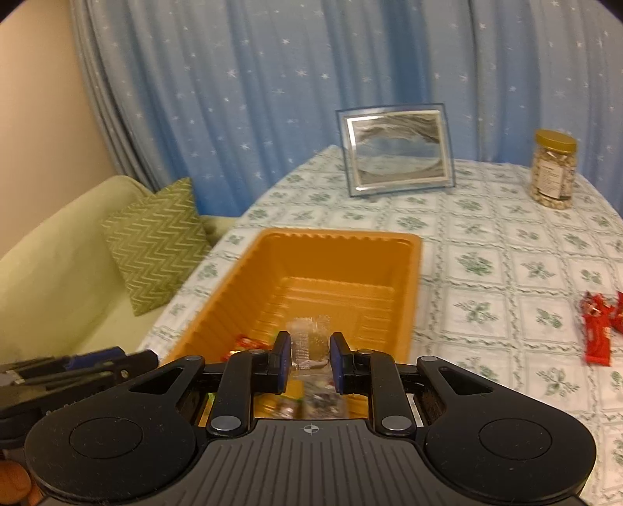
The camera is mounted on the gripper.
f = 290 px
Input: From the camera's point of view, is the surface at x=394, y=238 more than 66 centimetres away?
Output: no
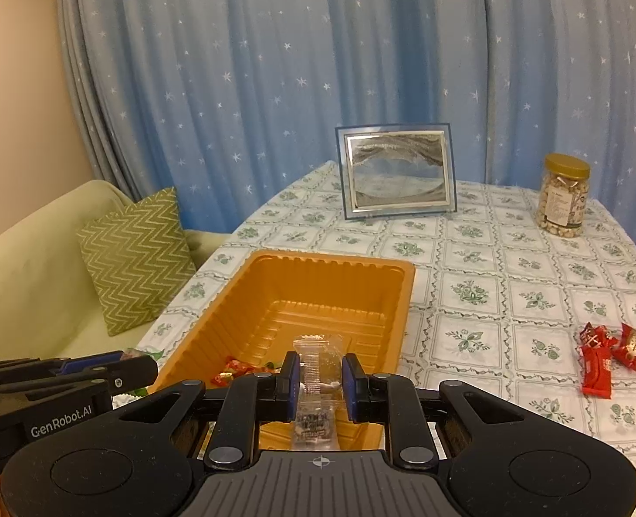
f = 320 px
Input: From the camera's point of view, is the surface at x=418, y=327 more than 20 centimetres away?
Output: yes
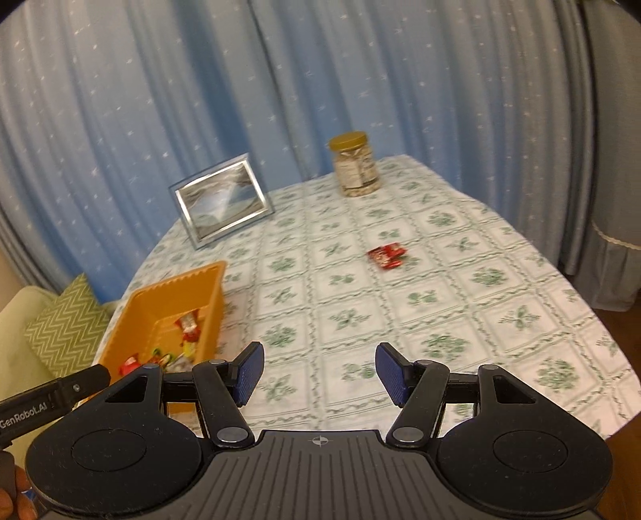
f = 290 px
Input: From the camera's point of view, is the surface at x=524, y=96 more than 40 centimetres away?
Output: yes
